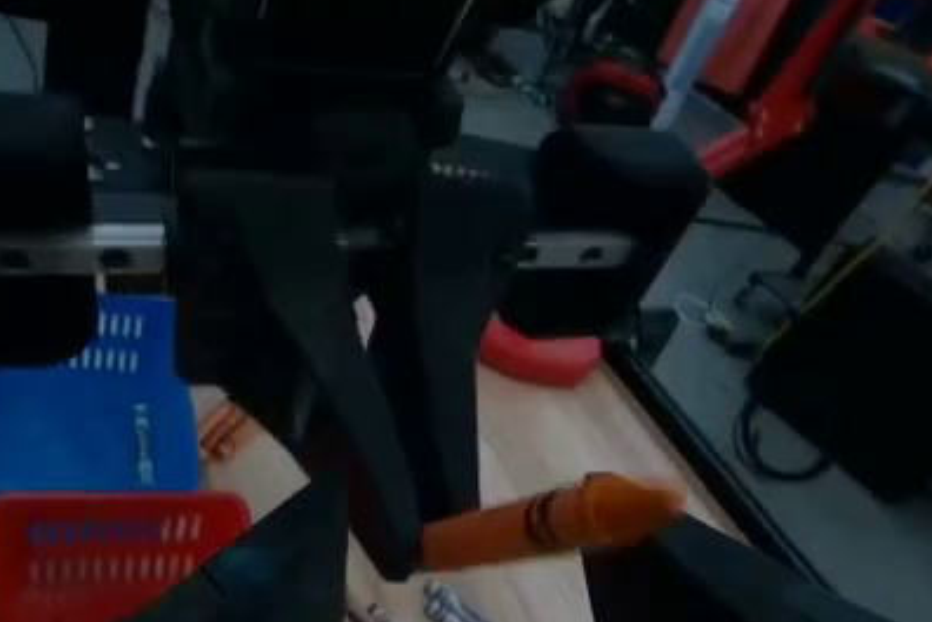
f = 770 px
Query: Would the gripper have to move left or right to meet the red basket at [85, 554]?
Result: left
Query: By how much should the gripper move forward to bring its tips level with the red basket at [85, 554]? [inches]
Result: ~8.0 in
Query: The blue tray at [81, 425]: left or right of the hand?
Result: left
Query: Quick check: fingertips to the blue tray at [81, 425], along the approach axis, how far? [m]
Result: ~0.305 m
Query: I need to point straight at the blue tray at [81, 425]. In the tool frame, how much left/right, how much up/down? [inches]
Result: left 7.6 in and down 5.0 in
